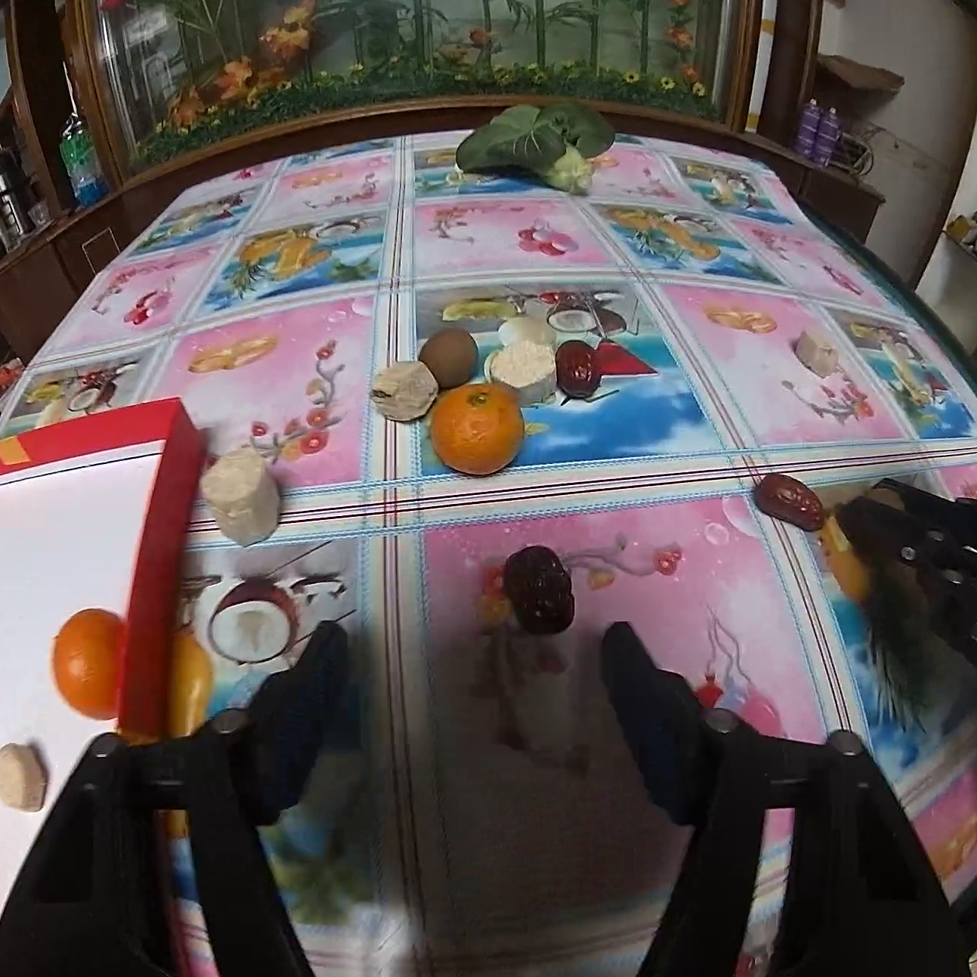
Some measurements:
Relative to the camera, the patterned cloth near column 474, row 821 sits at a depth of 10.4 cm.
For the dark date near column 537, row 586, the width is 1.9 cm.
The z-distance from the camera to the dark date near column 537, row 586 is 12.8 cm.
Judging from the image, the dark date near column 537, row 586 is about 2.6 cm long.
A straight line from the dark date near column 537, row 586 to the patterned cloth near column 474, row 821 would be 6.8 cm long.
